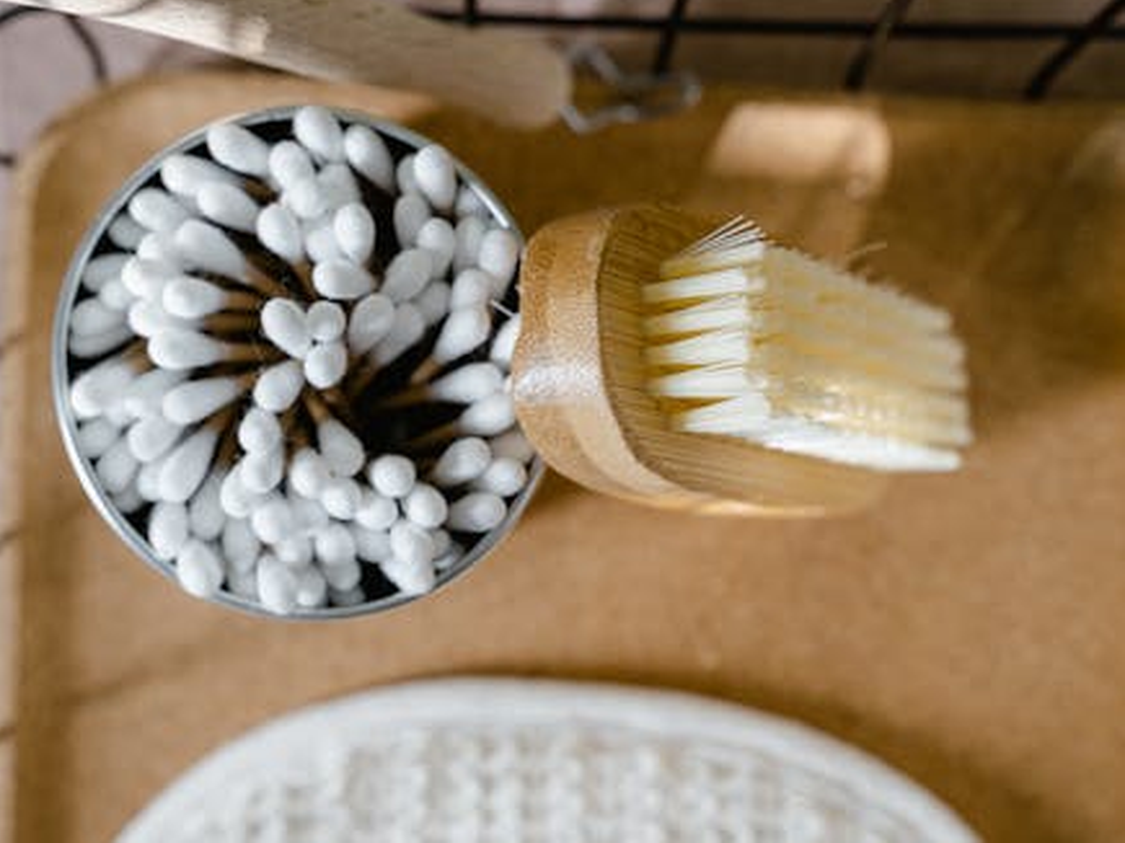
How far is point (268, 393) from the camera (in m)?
0.29
